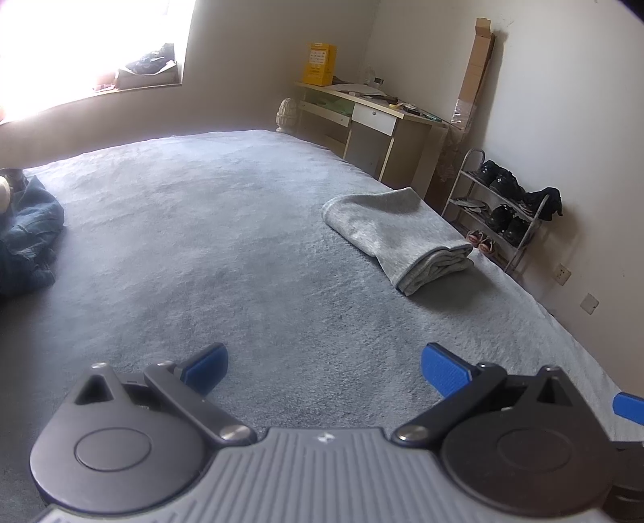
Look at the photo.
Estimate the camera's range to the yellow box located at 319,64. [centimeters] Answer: About 150.5 centimeters.
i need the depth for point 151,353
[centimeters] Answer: 32.4 centimeters, roughly.
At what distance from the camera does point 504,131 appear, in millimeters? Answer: Its depth is about 1248 millimeters.
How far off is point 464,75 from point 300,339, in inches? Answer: About 68.7 inches, straight-line.
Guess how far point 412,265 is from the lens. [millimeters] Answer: Somewhere near 517 millimeters.
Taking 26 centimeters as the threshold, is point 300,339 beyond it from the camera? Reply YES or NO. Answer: YES
